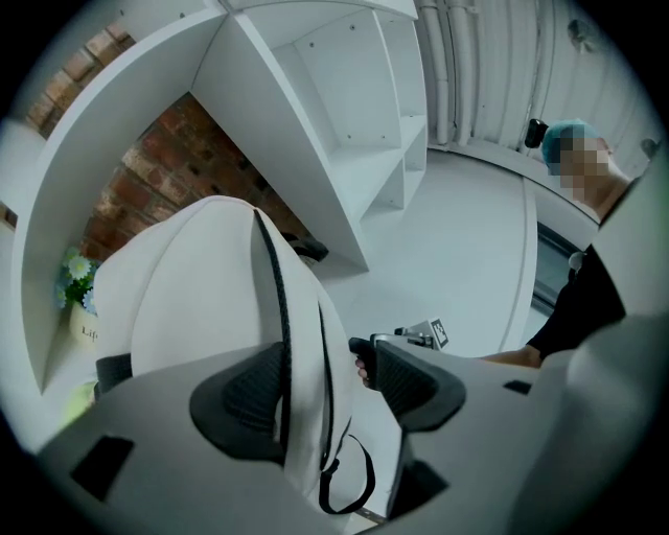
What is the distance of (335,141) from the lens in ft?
1.590

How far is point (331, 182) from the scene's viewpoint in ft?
0.820

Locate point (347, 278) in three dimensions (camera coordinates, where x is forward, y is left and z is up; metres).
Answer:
(0.627, -0.050, -0.046)

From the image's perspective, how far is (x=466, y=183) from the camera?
0.938m

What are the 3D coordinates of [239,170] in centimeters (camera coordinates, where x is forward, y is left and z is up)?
(36.1, 26.4, 26.8)

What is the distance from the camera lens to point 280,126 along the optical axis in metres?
0.178

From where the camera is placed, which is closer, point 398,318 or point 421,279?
point 398,318

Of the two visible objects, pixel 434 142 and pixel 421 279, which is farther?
pixel 434 142

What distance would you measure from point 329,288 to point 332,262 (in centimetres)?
11.6

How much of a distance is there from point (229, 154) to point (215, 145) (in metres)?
0.043

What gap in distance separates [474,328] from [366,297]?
1.915 ft

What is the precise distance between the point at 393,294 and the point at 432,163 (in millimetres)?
1292

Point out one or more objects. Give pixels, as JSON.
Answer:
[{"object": "backpack", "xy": [177, 281]}, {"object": "brick wall", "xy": [157, 177]}, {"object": "flowers", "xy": [74, 275]}]

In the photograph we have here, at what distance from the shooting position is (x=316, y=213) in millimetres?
406

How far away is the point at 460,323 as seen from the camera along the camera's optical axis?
63.0 cm

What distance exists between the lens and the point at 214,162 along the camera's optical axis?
30.0 cm

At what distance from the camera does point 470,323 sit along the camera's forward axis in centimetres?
61.3

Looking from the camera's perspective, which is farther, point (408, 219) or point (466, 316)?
point (408, 219)
